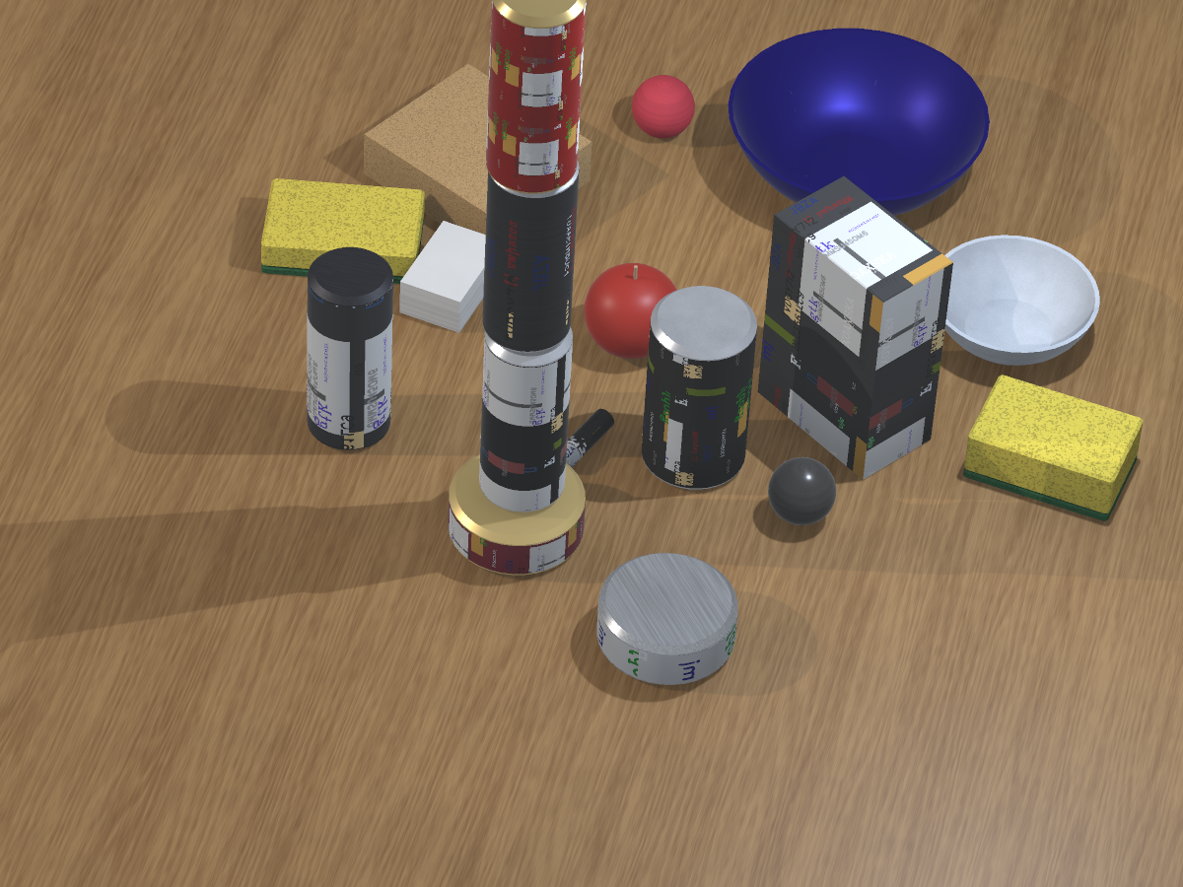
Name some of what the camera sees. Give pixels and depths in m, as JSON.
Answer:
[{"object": "box", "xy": [854, 326], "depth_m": 3.092}, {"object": "ball", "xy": [662, 106], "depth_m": 3.356}]

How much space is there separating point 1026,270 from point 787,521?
27.9 centimetres

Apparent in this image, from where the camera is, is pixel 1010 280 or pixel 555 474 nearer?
pixel 555 474

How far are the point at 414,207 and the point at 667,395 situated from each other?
280mm

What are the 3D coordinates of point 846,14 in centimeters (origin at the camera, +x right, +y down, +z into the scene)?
(17.8, -30.0, 348.7)

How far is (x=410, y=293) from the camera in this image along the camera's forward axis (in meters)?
3.239

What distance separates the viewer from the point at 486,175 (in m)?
3.297

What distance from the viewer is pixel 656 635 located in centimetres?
301.5

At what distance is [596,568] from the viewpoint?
10.173ft

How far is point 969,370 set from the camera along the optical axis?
324.0 cm

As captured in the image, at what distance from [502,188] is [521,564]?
0.287 m

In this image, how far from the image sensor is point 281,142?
3368 millimetres

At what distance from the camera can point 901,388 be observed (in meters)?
3.130

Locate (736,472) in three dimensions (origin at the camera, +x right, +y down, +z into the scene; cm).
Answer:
(9.2, 1.8, 315.6)

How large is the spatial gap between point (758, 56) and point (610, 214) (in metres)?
0.152

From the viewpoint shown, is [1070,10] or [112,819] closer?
[112,819]

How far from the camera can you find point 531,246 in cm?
292.3

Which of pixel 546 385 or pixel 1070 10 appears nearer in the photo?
pixel 546 385
